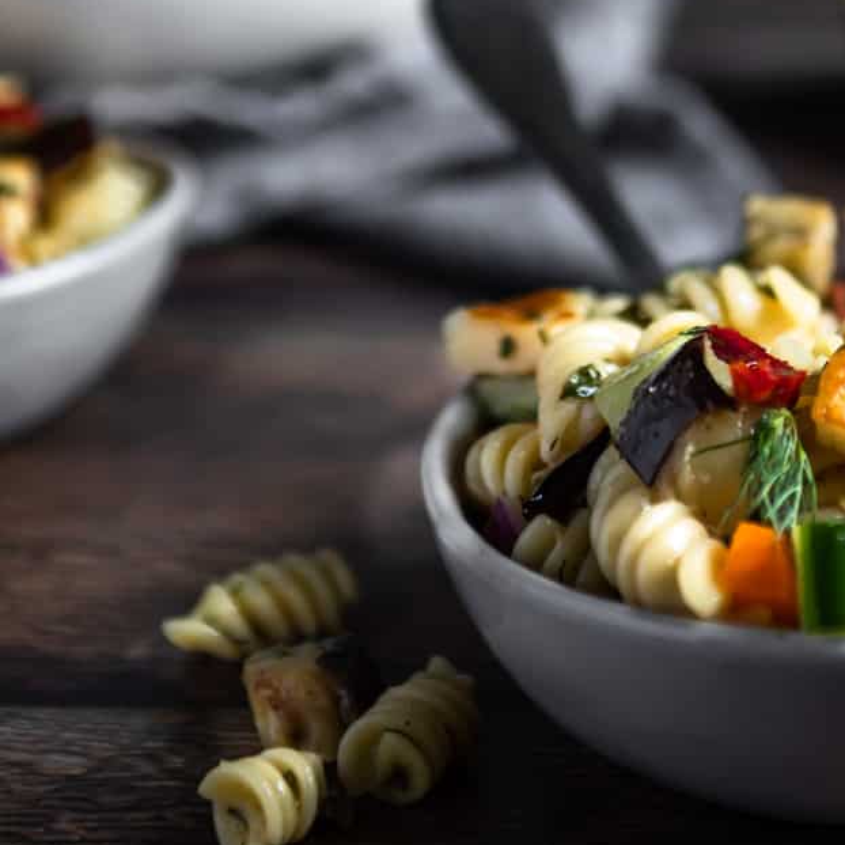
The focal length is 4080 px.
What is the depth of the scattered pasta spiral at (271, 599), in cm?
59.2
